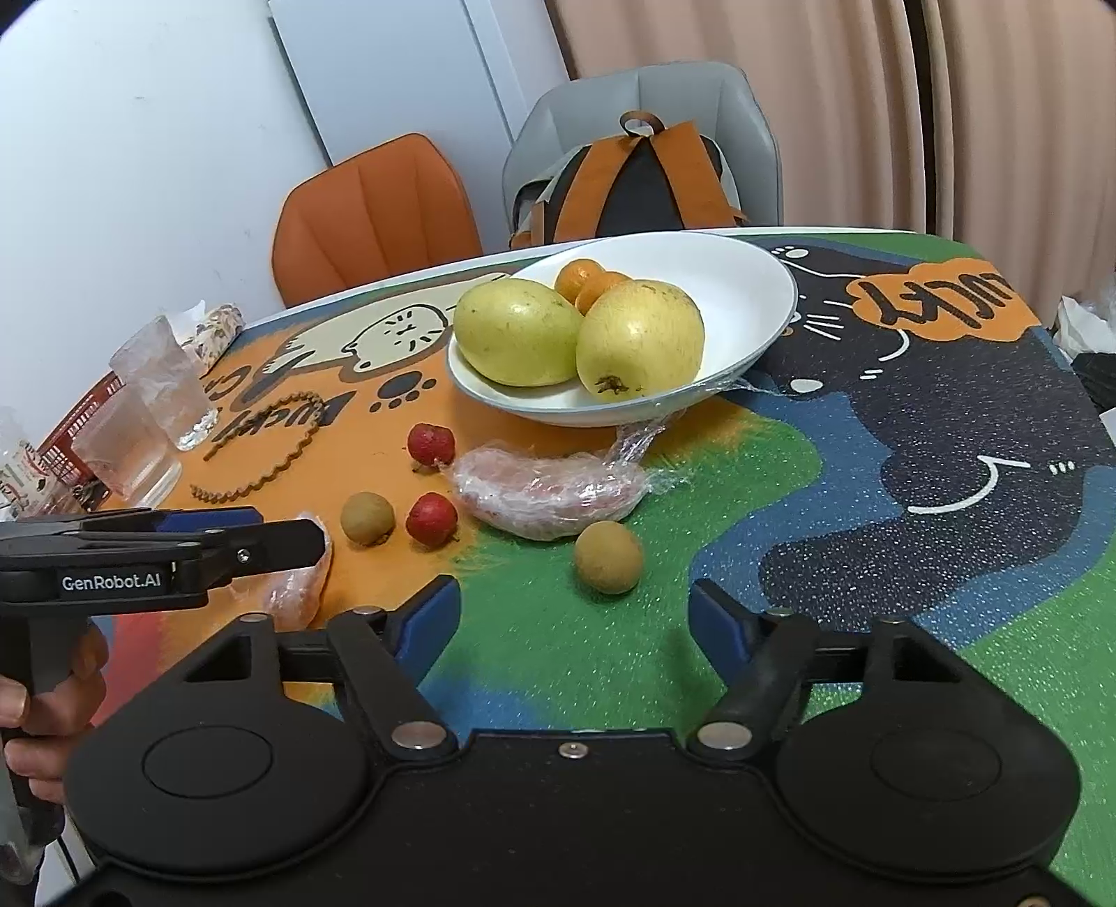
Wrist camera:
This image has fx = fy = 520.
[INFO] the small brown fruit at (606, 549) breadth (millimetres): 26
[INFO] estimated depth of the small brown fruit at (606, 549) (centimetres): 19.1
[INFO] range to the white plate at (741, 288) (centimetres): 29.9
